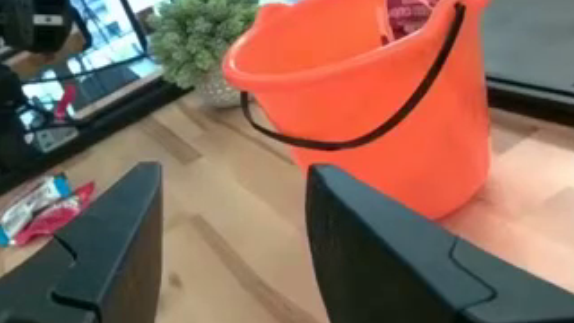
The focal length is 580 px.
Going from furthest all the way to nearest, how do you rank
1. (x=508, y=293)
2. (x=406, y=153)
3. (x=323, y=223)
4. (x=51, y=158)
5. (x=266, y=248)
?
(x=51, y=158) → (x=266, y=248) → (x=406, y=153) → (x=323, y=223) → (x=508, y=293)

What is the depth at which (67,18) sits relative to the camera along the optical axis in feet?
1.873

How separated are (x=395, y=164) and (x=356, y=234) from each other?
27.2 cm

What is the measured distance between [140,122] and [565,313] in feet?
2.394

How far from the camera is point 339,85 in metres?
0.313

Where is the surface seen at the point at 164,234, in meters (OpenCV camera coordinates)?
(-0.101, 0.059, 0.479)

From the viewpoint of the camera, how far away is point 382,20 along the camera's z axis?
0.437 meters

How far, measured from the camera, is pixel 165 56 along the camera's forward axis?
2.051 feet

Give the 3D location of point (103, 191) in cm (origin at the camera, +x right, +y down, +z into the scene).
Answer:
(-19.9, 3.2, 61.8)

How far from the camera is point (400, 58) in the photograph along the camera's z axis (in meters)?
0.304

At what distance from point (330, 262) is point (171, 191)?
46.2cm

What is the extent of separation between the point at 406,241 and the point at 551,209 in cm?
31.1

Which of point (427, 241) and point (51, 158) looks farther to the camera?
point (51, 158)

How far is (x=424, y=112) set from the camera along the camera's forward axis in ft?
1.097

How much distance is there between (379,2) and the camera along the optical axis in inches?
17.03

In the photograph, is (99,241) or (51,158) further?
(51,158)

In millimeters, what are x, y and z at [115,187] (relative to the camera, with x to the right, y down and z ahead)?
(-28, 4, 93)

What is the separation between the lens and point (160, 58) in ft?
2.064

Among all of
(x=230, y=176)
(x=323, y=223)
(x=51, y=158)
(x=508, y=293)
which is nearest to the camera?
(x=508, y=293)

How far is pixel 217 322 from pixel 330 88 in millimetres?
161

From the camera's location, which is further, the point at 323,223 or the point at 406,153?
the point at 406,153

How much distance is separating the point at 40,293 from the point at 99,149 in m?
0.693

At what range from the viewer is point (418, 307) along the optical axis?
7.0 centimetres
